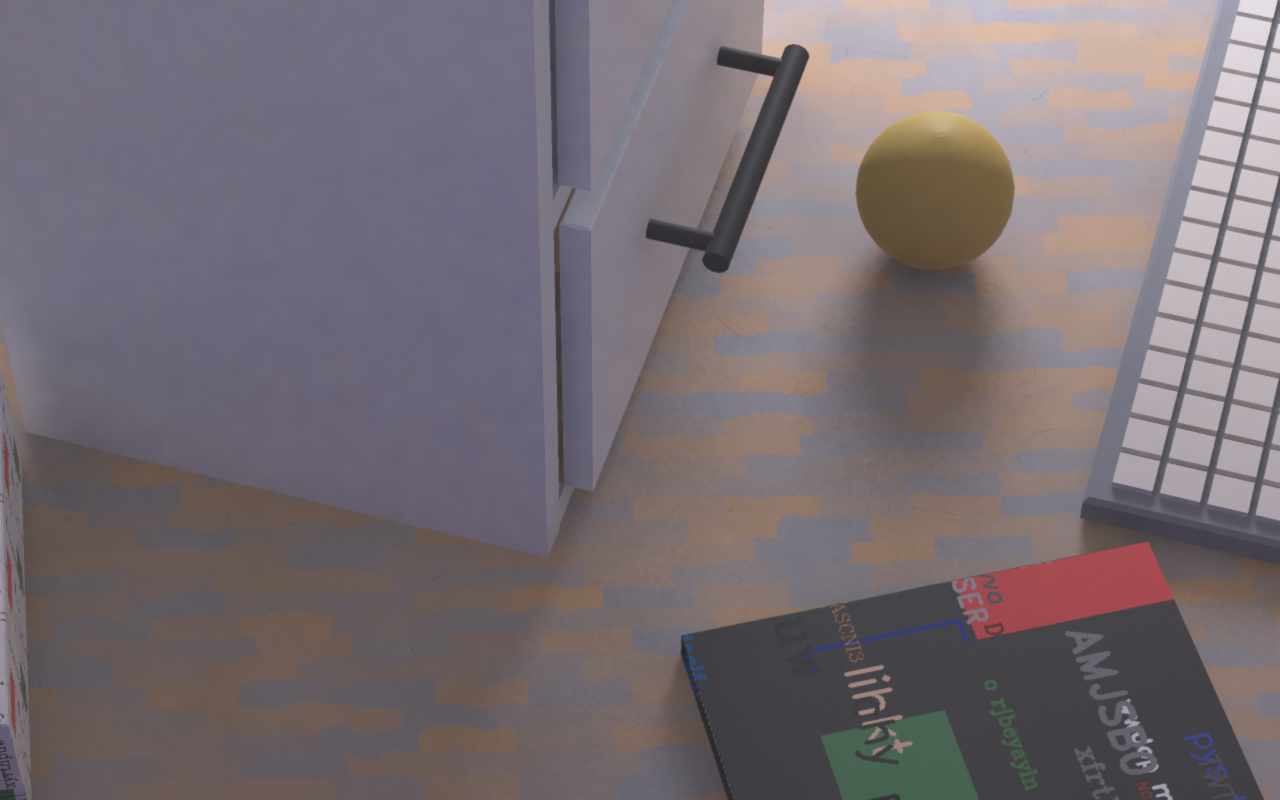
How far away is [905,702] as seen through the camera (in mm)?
1224

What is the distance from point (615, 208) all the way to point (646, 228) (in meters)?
0.067

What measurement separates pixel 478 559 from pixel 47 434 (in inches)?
7.36

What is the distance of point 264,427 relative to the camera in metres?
1.274

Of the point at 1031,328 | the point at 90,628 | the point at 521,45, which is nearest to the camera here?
the point at 521,45

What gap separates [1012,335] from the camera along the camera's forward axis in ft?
4.465

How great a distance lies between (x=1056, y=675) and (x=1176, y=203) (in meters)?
0.257

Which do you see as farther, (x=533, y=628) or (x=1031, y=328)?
(x=1031, y=328)

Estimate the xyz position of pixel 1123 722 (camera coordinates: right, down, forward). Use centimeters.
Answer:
(18.1, 12.1, 121.8)

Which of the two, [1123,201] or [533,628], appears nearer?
[533,628]

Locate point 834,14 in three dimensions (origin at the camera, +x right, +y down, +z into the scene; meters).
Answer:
(0.089, -0.176, 1.488)

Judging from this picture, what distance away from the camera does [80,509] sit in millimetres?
1298

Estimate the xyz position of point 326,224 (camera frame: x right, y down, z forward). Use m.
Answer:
(-0.113, -0.063, 1.172)

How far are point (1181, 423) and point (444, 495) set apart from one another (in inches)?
11.70

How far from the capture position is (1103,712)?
1.221m

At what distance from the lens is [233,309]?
122.4 centimetres

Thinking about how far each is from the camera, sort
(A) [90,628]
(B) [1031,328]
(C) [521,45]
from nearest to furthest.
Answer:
(C) [521,45], (A) [90,628], (B) [1031,328]

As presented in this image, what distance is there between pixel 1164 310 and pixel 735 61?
0.205 meters

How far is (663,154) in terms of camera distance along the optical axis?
1.268 metres

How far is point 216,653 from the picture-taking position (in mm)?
1252

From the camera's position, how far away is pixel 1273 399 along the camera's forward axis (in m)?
1.317

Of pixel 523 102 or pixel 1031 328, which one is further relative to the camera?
pixel 1031 328

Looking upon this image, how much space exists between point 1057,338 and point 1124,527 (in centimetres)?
10.4
